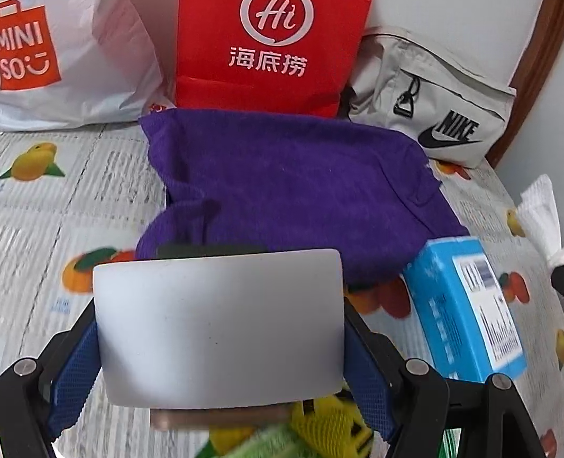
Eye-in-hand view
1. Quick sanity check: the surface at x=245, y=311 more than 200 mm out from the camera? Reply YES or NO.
NO
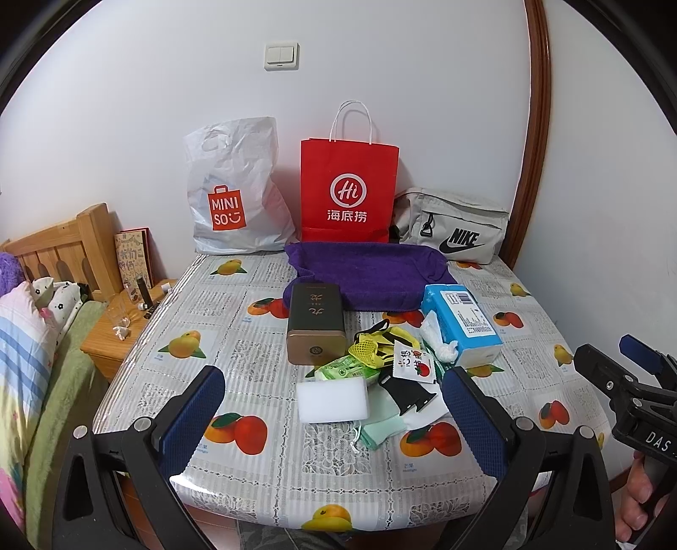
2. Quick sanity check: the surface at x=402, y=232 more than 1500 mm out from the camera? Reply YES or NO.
NO
